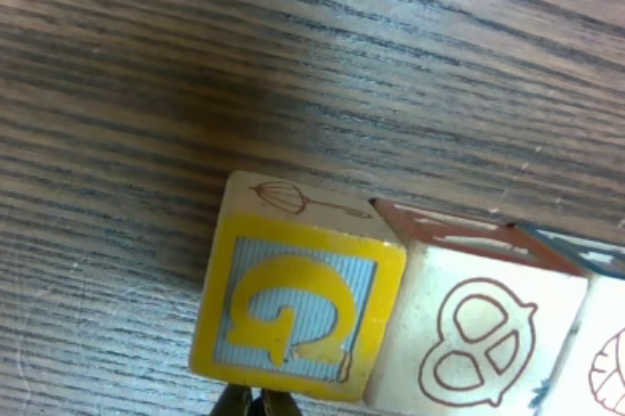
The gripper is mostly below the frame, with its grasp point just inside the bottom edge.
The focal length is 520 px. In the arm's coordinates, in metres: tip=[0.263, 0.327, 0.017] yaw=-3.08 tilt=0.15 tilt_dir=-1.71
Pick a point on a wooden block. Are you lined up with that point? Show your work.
Wooden block: at (306, 262)
Going straight down, the gripper lands at: (250, 344)
Offset right in the picture ~ 0.008 m
Offset up in the picture ~ 0.031 m
Picture right, in the arm's axes = (cos(yaw), sin(yaw)) = (cos(-3.08), sin(-3.08)) = (-0.998, -0.062)
Picture up, in the arm's axes = (-sin(yaw), cos(yaw)) = (0.062, -0.998)
Move = offset right * picture right + offset up * picture up = 0.008 * (-0.998, -0.062) + 0.031 * (0.062, -0.998) = (-0.006, -0.031) m
Goal = tip + move = (0.263, 0.327) + (-0.006, -0.031) = (0.257, 0.296) m
Distance to move = sqrt((-0.006)**2 + (-0.031)**2) = 0.032 m
Lined up (within 0.02 m)? 0.032 >= 0.02, so no
